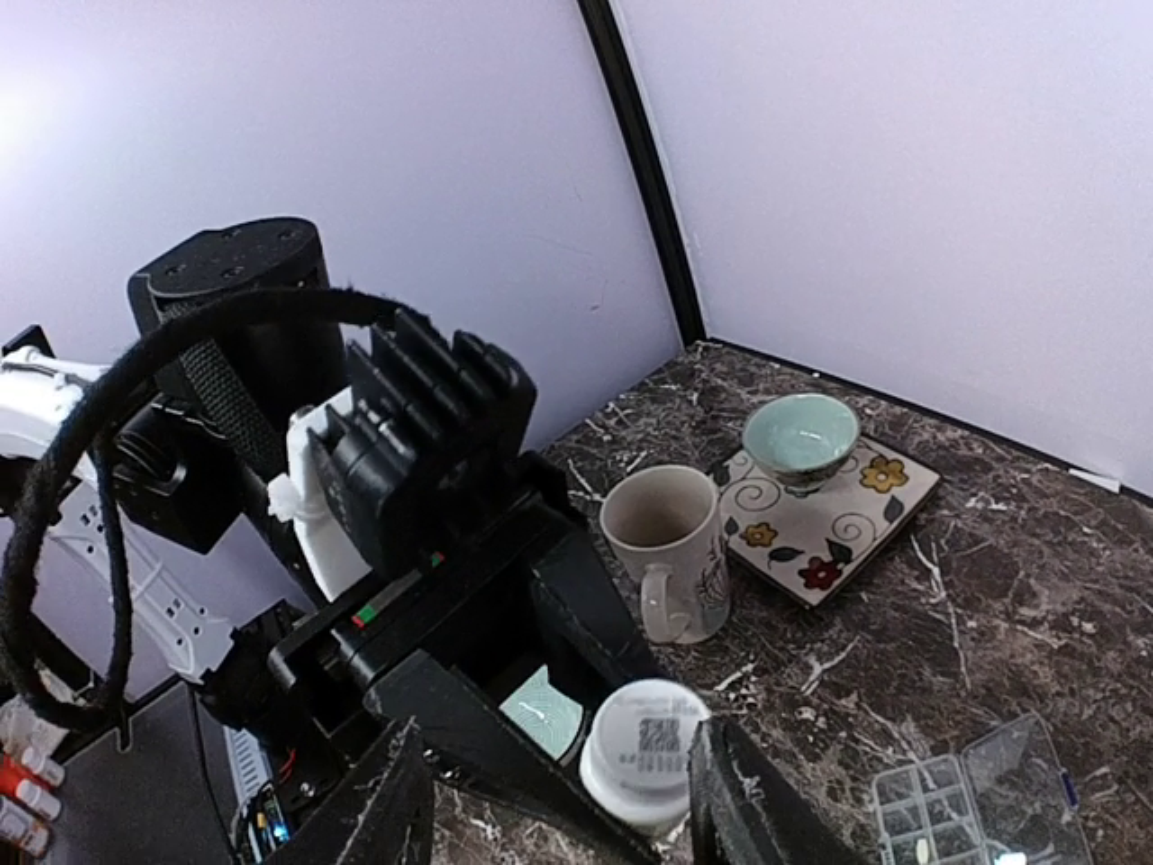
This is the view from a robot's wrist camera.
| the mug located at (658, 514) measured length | 14.2 centimetres |
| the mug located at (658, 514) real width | 7.9 centimetres |
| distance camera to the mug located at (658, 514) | 50.0 centimetres |
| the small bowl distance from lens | 60.5 centimetres |
